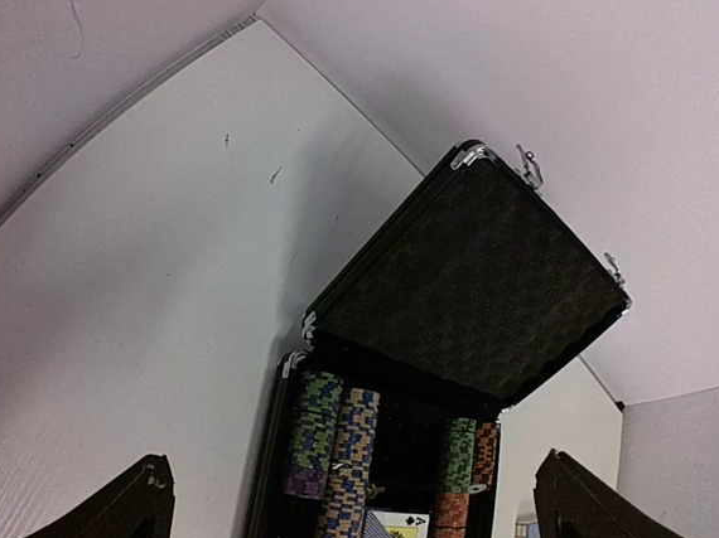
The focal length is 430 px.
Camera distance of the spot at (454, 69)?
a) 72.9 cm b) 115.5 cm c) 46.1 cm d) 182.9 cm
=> c
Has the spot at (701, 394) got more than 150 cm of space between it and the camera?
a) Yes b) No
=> b
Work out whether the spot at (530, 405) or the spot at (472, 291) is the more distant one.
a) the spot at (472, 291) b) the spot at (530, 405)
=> b
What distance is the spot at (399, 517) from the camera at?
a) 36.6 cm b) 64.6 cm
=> a
